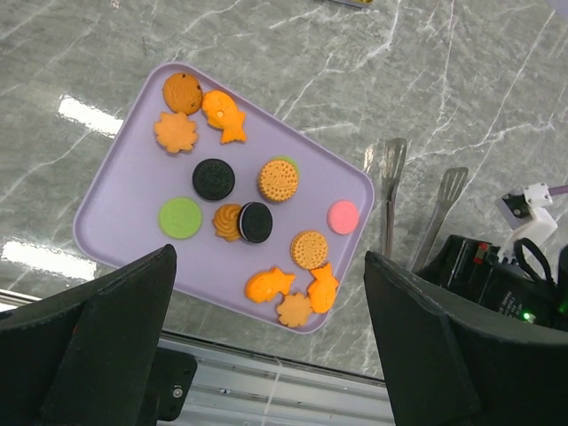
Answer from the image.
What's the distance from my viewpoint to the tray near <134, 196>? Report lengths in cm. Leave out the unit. 35.5
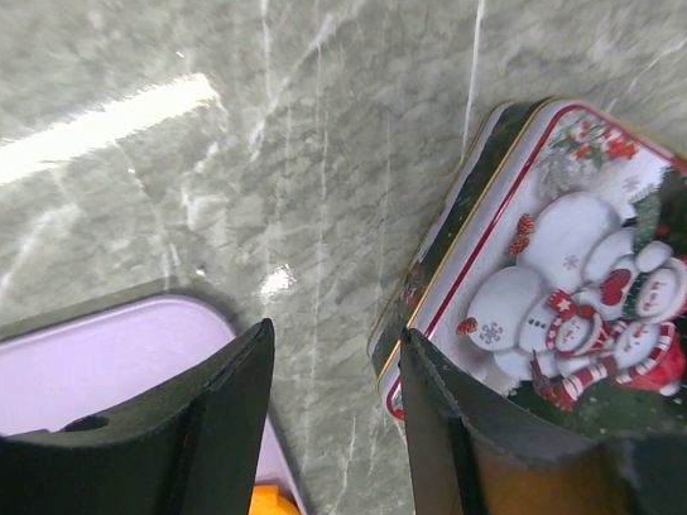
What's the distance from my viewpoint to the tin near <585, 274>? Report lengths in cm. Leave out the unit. 22.6
